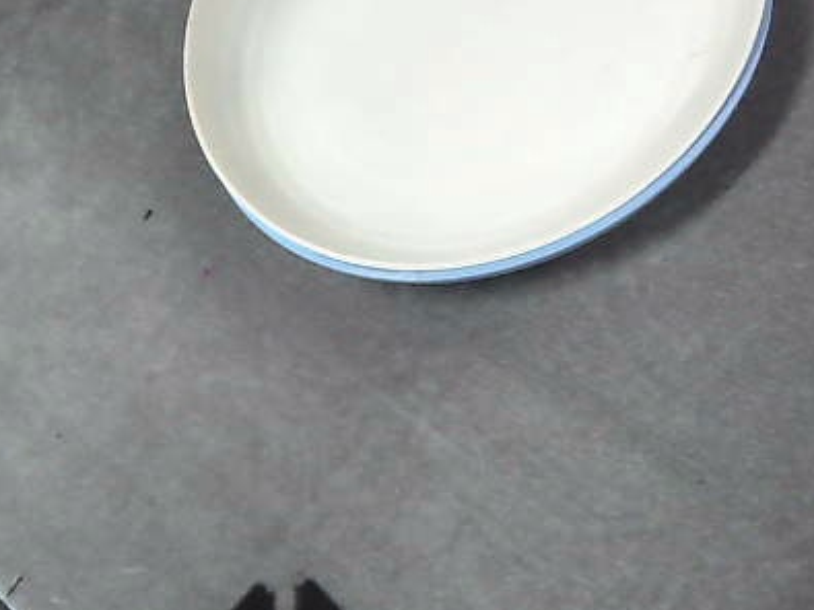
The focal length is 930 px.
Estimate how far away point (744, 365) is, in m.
0.28
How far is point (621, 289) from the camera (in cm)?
30.3
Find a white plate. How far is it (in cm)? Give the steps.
Location: (439, 89)
Endpoints: (186, 89), (742, 89)
Size in pixels = 742 − 186 = 556 px
Physical size ≈ 19.5 cm
Distance from the camera = focal length × physical size ÷ size in pixels = 930 × 19.5 ÷ 556 = 32.6 cm
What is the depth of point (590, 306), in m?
0.30
